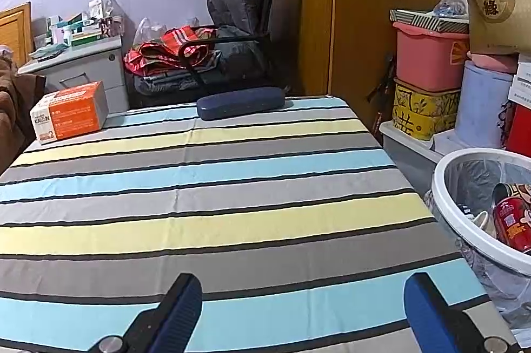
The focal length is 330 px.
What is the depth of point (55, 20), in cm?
100.7
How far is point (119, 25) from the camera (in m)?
1.076
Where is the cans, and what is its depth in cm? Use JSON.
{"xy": [517, 215], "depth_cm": 31.5}
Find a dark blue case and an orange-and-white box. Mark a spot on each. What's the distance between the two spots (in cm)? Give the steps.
Dark blue case: pixel (239, 102), depth ≈ 50.3 cm
Orange-and-white box: pixel (68, 113), depth ≈ 43.0 cm
Offset across the image ≈ 27.6 cm
Depth offset = 50.3 - 43.0 = 7.3 cm
Distance = sqrt(offset across the image^2 + depth offset^2) = sqrt(27.6^2 + 7.3^2) = 28.5 cm
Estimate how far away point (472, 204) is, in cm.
44.5
